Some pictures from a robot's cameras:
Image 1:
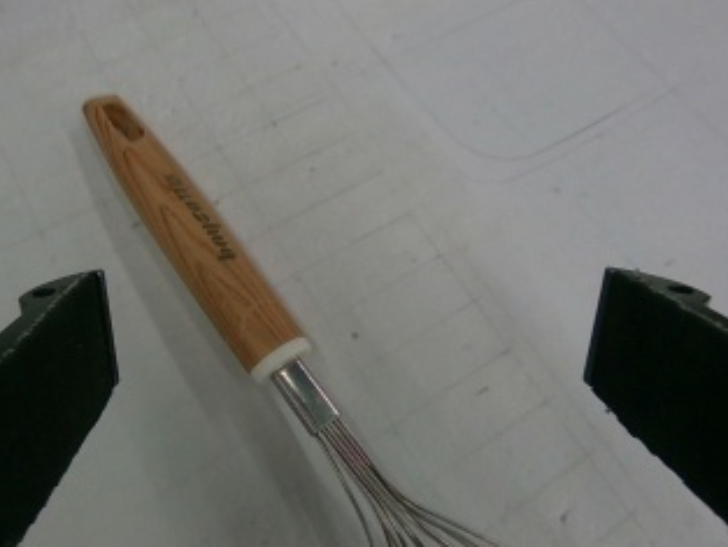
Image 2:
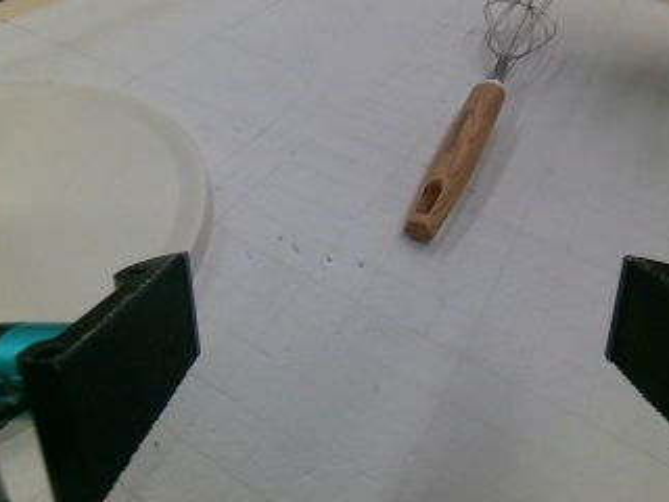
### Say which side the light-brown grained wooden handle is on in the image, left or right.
right

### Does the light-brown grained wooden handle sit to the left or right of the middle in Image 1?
left

